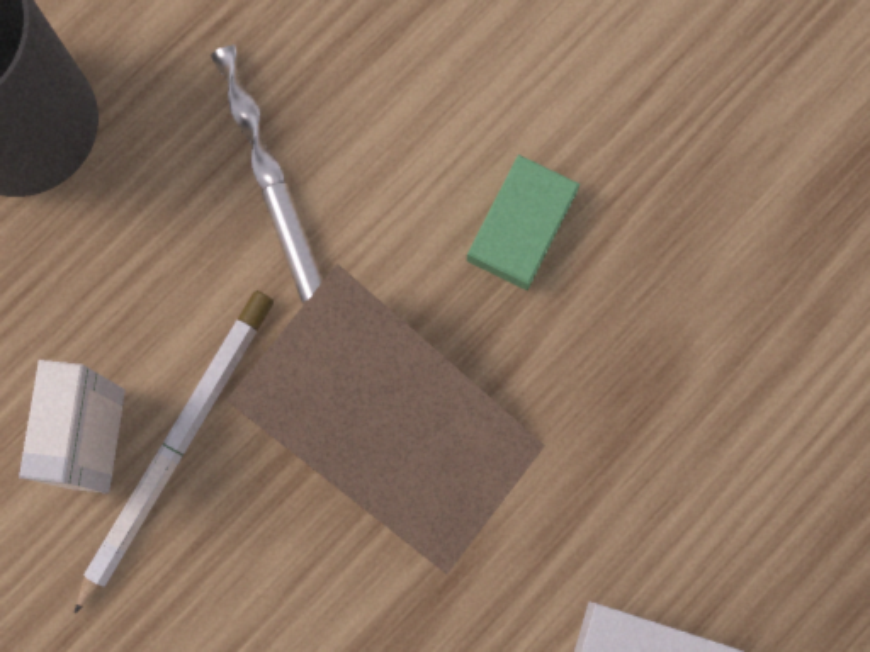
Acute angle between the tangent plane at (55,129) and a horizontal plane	89 degrees
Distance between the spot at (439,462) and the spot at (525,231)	9.8 cm
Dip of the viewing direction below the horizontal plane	80 degrees
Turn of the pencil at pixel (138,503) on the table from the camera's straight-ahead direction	31 degrees
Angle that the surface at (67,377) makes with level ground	0 degrees
